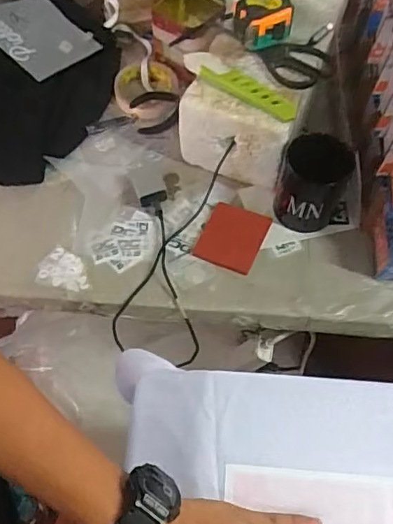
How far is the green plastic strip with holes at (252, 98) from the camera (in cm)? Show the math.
Edge pixels: (201, 66), (296, 116)
Actual size ≈ 13.0 cm
Size in the image = √((296 - 201)² + (116 - 66)²) = 107 px
Focal length ≈ 530 px
Distance = focal length · actual size / size in the image = 530 · 13.0 / 107 = 64.4 cm
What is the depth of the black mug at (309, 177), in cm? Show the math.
Edge pixels: (313, 132), (313, 233)
Actual size ≈ 12.4 cm
Size in the image = 233 - 132 = 101 px
Distance = focal length · actual size / size in the image = 530 · 12.4 / 101 = 65.1 cm
